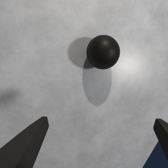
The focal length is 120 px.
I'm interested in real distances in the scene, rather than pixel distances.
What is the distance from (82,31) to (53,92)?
0.468 ft

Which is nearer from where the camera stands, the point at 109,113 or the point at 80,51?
the point at 80,51

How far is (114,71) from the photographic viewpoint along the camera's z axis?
0.954ft

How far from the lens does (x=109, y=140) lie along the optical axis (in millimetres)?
318

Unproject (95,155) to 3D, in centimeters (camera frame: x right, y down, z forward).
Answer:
(3.1, 18.4, 31.4)

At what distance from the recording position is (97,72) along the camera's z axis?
281mm

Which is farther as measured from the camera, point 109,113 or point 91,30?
point 109,113

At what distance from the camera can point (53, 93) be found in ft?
0.866

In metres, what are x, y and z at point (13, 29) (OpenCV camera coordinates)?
(-0.127, -0.099, 0.230)

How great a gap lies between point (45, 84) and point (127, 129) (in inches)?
9.56

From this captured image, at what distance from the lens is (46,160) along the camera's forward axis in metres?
0.284

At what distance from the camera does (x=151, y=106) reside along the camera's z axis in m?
0.336

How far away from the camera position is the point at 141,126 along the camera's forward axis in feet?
1.107

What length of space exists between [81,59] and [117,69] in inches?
3.61

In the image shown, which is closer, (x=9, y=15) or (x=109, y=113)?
(x=9, y=15)

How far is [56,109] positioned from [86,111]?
6.7 centimetres

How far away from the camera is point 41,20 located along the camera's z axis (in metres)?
0.238
